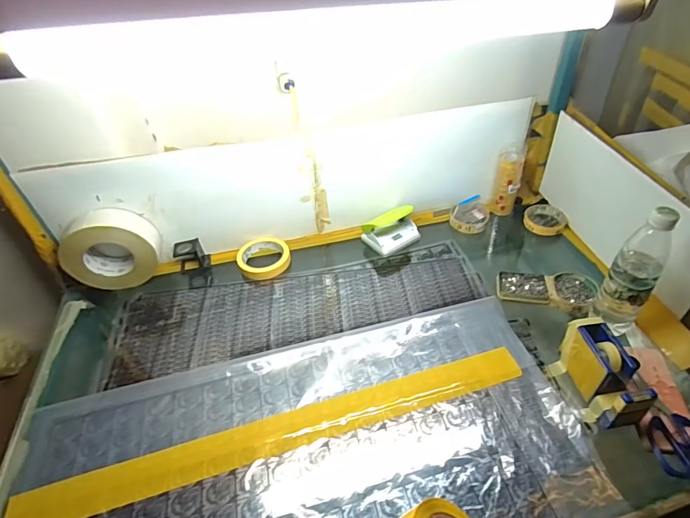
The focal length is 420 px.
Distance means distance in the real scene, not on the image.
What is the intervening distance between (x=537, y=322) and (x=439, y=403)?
47.6cm

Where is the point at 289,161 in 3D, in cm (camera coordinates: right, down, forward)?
(-10.0, -18.0, 78.2)

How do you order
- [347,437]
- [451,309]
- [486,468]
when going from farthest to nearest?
[451,309]
[347,437]
[486,468]

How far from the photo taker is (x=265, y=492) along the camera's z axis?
520mm

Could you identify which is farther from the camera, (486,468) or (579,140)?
(579,140)

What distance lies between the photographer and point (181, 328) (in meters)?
0.73

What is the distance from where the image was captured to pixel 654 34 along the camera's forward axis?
30.34 inches

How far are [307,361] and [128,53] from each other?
0.65 metres

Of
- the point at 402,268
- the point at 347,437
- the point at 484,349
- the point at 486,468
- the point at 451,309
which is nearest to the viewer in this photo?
the point at 486,468

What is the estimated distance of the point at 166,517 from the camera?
1.682ft

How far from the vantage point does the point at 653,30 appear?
0.77m

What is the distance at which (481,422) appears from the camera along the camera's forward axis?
21.89 inches

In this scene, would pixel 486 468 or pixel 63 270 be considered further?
pixel 63 270

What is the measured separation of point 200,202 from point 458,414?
1.897ft

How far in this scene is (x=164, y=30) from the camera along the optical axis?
2.698ft

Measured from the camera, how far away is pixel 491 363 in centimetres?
62.1

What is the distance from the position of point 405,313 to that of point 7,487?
57.8 centimetres

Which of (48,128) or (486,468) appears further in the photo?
(48,128)

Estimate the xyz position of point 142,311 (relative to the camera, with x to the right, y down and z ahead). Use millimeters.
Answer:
(-349, 92, 767)

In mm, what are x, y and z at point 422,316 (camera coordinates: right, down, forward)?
(132, 97, 692)

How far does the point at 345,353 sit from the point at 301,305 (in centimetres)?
14.0

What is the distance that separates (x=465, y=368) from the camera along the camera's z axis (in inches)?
24.48

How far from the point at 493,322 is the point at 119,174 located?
2.204 ft
